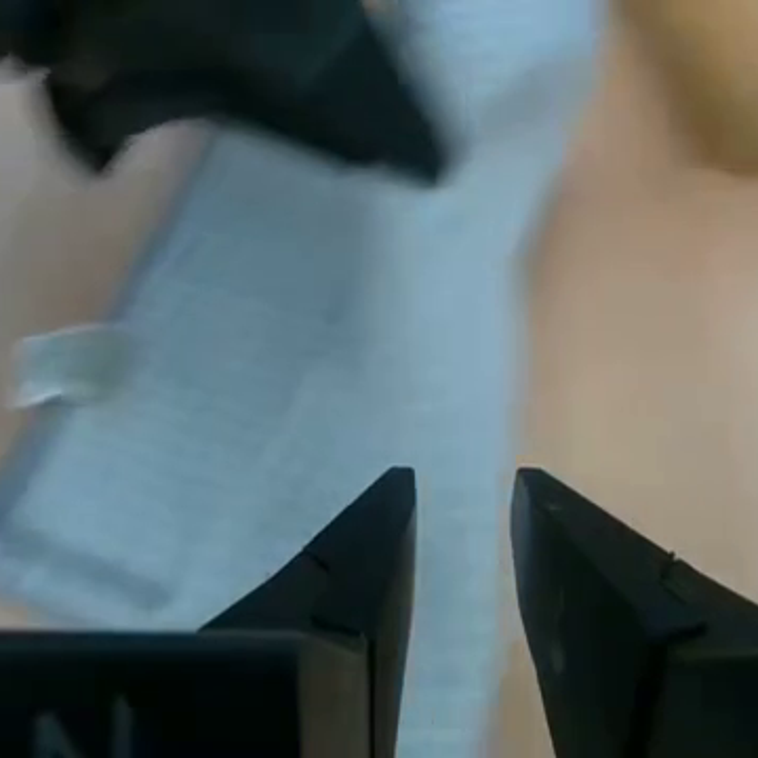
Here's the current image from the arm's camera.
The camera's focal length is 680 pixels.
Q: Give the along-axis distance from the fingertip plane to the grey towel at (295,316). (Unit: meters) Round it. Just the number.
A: 0.11
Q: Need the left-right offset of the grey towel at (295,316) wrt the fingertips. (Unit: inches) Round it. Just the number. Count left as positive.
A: 2
